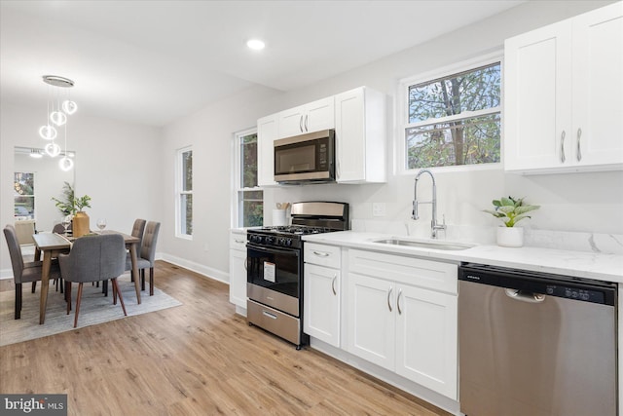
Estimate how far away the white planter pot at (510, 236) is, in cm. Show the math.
Edge pixels: (496, 236), (524, 236)
Actual size ~ 17.2 cm
Apparent size = 524 - 496 = 28 px
Focal length ~ 330 px
Distance from the camera = focal length * actual size / apparent size = 330 * 17.2 / 28 = 202.7 cm
